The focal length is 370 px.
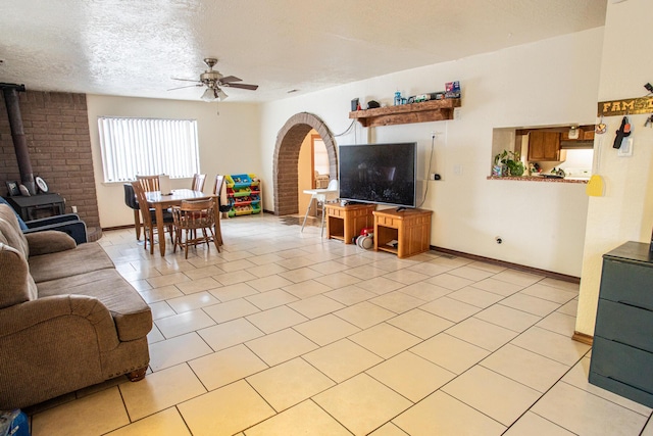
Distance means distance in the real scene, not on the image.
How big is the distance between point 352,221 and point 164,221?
8.56ft

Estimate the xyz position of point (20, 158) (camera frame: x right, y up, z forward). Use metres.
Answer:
(-4.46, 0.86, 5.46)

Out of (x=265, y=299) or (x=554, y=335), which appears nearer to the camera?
(x=554, y=335)

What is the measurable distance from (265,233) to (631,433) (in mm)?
5078

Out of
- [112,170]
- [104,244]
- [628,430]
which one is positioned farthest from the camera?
[112,170]

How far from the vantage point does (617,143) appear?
2291mm

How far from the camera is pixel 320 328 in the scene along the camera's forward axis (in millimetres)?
2803

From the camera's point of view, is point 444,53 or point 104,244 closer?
point 444,53

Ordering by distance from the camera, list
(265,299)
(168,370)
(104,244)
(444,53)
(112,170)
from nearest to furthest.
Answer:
(168,370) < (265,299) < (444,53) < (104,244) < (112,170)

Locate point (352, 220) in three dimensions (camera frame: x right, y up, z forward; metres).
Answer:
(0.37, -0.03, 5.38)

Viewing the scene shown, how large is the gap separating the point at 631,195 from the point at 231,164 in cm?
692

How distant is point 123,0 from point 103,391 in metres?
2.48

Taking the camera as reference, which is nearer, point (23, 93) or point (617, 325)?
point (617, 325)

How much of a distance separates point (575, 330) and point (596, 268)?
48 centimetres

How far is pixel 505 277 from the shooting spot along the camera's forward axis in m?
3.86

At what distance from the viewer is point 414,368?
7.50 ft

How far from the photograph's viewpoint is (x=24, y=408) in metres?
1.94

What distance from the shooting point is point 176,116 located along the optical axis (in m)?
7.10

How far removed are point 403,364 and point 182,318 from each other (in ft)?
5.82

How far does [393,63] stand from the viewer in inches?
175

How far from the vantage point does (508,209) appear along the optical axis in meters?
4.05

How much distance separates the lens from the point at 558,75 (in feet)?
11.6

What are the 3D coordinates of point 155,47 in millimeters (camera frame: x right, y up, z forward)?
(-1658, 1653, 3627)
